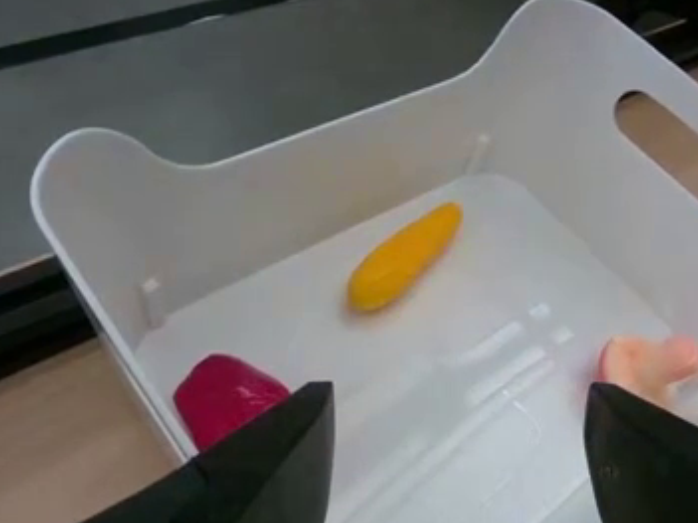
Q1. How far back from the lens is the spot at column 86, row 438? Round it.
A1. I'd estimate 0.19 metres.

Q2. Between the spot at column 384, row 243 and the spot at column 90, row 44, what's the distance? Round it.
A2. 1.49 metres or so.

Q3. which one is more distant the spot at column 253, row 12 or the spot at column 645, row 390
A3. I'd go with the spot at column 253, row 12.

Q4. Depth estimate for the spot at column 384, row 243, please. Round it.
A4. The camera is 0.23 metres from the spot at column 384, row 243.

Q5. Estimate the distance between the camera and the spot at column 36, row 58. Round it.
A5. Its depth is about 1.46 metres.

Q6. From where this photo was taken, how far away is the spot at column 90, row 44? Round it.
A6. 1.52 metres, roughly.

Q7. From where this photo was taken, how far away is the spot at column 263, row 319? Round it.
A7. About 0.22 metres from the camera.

